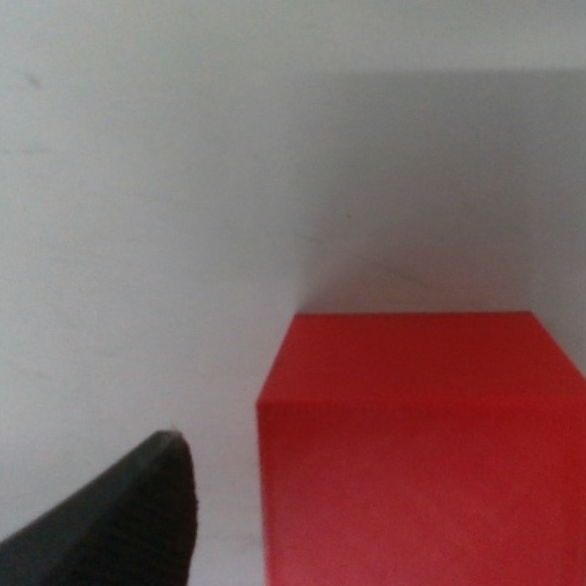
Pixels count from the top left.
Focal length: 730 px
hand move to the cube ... Right: 1 millimetre, up: 17 millimetres, back: 11 millimetres.
